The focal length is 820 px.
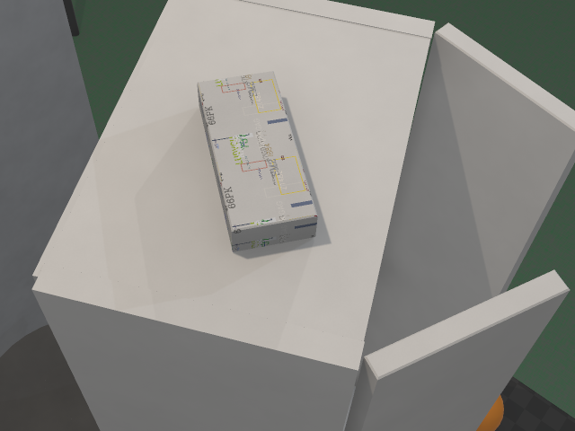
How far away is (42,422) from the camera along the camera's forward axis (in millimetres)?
1007

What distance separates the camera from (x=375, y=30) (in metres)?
0.543

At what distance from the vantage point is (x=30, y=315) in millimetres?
1605

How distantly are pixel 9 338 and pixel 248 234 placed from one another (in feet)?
4.229

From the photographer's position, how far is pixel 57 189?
4.746 feet

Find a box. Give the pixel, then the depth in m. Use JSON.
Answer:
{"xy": [256, 162], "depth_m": 0.451}

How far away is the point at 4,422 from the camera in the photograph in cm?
100.0

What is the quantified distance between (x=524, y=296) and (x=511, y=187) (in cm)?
15.9

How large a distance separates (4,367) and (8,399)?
4.0 cm

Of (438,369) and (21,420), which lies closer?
(438,369)

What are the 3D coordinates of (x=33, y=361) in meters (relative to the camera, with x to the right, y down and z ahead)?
(-0.325, 0.187, 1.044)

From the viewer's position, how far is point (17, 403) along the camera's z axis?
3.337 feet

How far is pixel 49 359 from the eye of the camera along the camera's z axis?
1049 millimetres

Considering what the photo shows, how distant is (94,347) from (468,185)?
30.2cm

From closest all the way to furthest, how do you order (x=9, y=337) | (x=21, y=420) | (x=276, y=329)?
(x=276, y=329) < (x=21, y=420) < (x=9, y=337)

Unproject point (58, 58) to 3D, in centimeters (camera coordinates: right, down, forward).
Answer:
(-35.3, -24.2, 125.9)

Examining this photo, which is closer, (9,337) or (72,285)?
(72,285)

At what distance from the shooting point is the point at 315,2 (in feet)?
1.821
